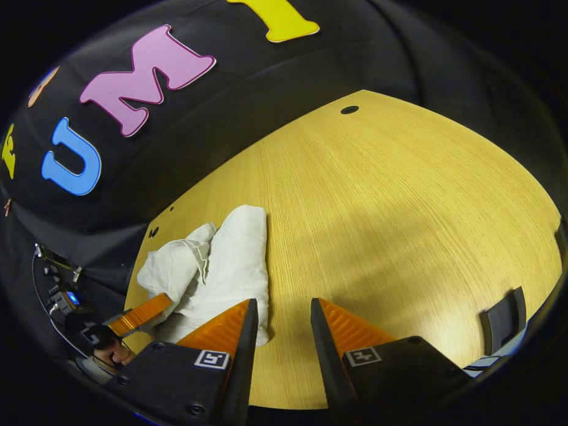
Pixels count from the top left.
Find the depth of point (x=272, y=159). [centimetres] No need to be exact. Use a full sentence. The depth of point (x=272, y=159) is 49 centimetres.
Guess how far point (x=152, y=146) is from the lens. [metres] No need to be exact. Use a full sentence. The z-distance from the camera to point (x=152, y=146) is 0.51 metres.
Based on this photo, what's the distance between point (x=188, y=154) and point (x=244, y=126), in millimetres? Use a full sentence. Point (x=188, y=154) and point (x=244, y=126) are 220 millimetres apart.
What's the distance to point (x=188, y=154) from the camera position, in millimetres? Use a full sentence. The distance from the camera to point (x=188, y=154) is 589 millimetres.
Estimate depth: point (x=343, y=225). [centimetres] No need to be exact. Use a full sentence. Measured from the camera, point (x=343, y=225) is 26 centimetres away.
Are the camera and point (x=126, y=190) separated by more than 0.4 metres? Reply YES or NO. YES.
